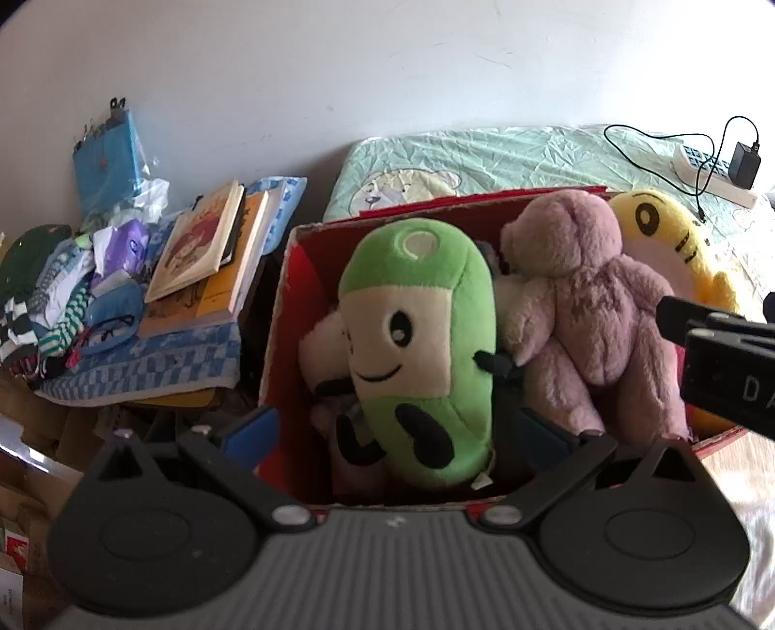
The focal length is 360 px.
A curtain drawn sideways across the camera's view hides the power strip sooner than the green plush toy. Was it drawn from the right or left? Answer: Right.
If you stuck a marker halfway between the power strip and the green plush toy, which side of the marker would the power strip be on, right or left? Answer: Right.
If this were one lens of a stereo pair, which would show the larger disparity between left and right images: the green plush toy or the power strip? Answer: The green plush toy.
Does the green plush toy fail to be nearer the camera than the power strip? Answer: No.
